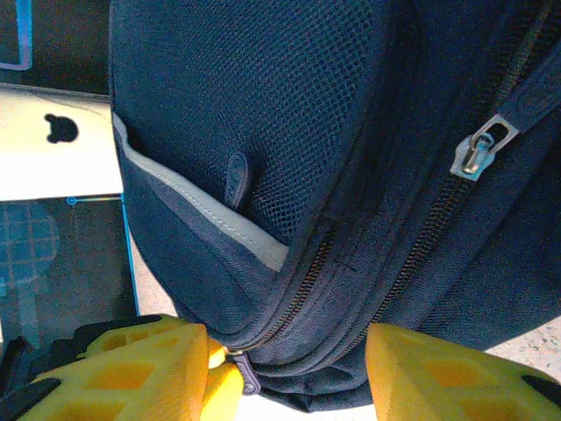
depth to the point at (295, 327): 0.122 meters
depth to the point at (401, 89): 0.093 meters
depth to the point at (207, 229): 0.139 meters
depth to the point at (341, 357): 0.132 meters
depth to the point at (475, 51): 0.088 meters
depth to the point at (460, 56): 0.089 meters
